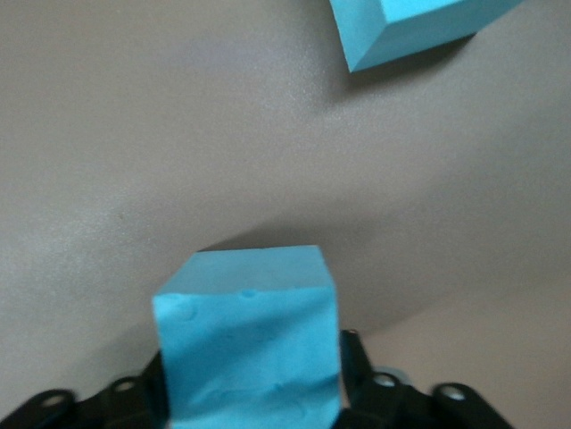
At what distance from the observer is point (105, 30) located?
0.515 feet

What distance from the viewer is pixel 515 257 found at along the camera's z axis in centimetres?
17.3

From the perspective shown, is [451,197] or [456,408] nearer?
[456,408]

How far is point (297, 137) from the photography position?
0.164 metres

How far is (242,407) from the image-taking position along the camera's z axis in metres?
0.120

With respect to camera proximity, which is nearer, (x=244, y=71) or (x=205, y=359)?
(x=205, y=359)

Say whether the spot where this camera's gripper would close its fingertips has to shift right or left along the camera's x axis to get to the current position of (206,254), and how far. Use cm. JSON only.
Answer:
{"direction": "left", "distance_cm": 2.9}

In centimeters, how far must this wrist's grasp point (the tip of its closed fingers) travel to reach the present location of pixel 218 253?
4.8

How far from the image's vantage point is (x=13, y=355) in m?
0.183

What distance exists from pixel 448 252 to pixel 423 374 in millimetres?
68

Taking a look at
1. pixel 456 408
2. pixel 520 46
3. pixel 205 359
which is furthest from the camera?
pixel 520 46

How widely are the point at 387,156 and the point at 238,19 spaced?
0.307ft

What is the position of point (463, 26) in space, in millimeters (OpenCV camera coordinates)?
(68, -73, 132)

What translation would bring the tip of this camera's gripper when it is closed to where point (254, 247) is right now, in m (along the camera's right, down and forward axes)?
(-0.006, -0.044, 0.009)

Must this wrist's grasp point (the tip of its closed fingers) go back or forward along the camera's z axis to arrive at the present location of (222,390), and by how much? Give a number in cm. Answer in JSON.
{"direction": "back", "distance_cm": 4.5}

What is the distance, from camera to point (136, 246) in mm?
173

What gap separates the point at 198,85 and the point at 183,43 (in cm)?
2.0

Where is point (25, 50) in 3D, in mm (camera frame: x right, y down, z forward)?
(-121, -77, 159)

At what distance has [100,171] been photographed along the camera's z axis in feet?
0.549

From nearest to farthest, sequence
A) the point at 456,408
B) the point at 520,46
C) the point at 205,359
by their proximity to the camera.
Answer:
the point at 456,408 < the point at 205,359 < the point at 520,46

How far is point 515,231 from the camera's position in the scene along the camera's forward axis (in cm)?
17.1

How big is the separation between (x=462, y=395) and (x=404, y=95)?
0.410 ft

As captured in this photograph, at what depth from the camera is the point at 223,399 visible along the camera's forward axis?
11.9 cm

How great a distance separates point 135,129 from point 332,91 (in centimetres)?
9.5

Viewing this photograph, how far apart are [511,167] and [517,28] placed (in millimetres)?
63

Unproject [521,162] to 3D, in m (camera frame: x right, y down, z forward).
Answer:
(0.113, -0.026, 0.166)

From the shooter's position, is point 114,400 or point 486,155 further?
point 486,155
